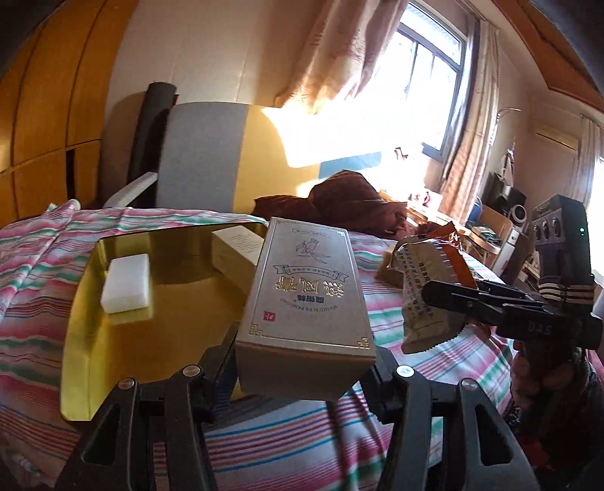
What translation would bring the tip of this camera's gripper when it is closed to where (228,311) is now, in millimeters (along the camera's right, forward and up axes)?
(-82, 136, -22)

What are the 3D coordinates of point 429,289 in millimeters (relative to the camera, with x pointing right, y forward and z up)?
(96, 147, -19)

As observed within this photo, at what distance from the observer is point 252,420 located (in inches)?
6.32

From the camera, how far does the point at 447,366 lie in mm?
248

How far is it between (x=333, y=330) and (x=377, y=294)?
1.043 feet

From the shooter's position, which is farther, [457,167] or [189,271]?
[457,167]

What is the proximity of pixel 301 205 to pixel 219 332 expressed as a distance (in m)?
0.48

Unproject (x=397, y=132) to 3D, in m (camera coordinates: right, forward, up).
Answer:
(0.754, 1.416, 0.985)

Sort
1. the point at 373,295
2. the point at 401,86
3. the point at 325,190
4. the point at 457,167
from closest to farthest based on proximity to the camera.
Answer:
1. the point at 373,295
2. the point at 325,190
3. the point at 401,86
4. the point at 457,167

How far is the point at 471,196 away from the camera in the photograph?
146.7 cm

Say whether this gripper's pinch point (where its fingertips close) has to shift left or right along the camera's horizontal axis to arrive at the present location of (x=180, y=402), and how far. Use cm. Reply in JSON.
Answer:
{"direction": "left", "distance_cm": 3.7}

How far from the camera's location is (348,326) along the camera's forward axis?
0.09m

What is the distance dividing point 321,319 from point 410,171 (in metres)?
1.60

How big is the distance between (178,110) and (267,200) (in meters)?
0.67

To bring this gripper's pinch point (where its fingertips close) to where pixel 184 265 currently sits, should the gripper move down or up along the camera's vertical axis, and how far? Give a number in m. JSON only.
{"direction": "up", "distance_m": 0.032}

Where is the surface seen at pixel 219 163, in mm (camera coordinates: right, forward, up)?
(-344, 917, 443)

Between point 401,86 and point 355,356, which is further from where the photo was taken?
point 401,86

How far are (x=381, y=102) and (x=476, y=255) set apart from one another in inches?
63.00

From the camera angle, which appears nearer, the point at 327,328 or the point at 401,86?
the point at 327,328

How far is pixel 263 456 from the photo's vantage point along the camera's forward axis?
0.440ft

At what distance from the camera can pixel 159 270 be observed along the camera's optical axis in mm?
296

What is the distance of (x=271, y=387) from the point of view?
0.319 feet

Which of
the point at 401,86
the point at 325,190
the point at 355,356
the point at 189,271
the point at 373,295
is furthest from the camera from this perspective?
the point at 401,86

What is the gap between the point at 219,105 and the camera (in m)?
0.84

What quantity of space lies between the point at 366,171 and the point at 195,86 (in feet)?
3.47

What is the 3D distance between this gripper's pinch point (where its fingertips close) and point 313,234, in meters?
0.05

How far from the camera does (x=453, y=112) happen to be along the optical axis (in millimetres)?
1273
